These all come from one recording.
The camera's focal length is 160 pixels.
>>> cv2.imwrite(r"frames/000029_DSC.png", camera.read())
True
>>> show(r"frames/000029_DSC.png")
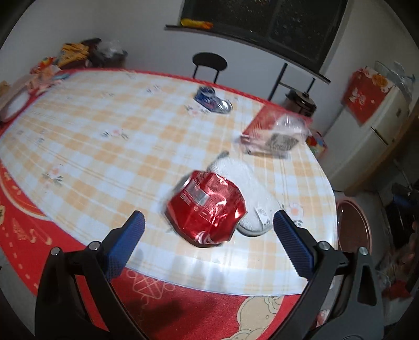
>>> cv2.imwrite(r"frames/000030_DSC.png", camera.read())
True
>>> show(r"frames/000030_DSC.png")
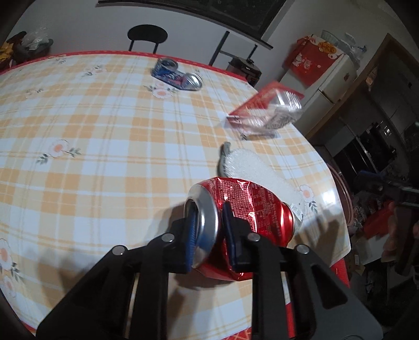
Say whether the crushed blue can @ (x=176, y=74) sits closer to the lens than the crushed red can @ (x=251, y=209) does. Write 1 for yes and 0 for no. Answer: 0
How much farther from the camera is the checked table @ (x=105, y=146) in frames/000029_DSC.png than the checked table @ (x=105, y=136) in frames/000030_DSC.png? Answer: 10.3 centimeters
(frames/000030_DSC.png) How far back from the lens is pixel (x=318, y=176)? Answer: 29.3 centimeters
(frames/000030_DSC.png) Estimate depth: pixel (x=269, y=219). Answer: 11.5 centimeters
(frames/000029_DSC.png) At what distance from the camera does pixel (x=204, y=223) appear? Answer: 19.8 centimeters
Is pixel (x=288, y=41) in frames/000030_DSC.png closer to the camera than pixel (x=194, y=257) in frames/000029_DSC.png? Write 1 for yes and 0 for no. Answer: 0
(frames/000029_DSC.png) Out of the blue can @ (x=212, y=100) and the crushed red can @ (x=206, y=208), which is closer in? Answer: the crushed red can
